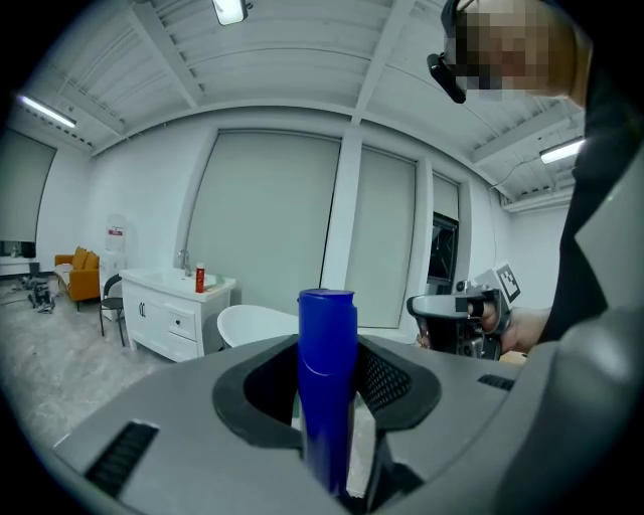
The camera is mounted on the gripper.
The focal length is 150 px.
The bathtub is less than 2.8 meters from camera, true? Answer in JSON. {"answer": true}
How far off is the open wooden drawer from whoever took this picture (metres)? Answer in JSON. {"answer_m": null}
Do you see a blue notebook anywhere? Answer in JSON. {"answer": false}
